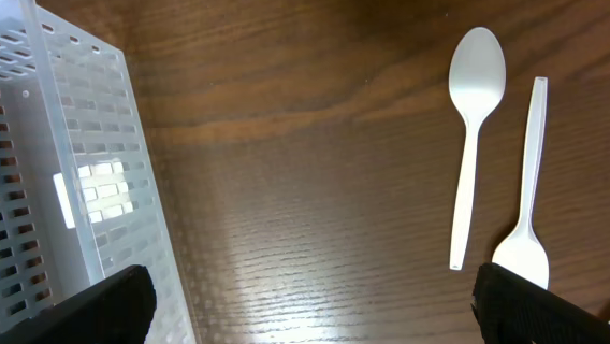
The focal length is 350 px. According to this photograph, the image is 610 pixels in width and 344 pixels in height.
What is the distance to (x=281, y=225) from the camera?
26.4 cm

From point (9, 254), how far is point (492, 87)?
0.365 m

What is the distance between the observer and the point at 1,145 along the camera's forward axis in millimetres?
266

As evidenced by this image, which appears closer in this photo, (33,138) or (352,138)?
(352,138)

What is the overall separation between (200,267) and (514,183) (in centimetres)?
24.0

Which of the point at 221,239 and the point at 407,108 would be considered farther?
the point at 221,239

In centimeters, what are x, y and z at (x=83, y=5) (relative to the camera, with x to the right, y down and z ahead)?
(-17.2, -12.9, 26.7)

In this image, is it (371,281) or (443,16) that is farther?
(371,281)

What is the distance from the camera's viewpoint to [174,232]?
0.902ft

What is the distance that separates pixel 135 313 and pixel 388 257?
0.653 feet

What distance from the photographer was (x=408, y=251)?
0.832 ft

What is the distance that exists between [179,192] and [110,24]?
0.462 feet

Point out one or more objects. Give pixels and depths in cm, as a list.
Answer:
- loose spoon (474, 92): 23.5 cm

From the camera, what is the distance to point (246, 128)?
10.24 inches

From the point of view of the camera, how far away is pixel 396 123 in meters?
0.246

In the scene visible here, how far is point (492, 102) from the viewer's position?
23.3cm

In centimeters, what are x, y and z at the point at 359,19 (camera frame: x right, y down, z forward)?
(3.8, -10.7, 24.3)

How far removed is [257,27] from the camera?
0.252 meters
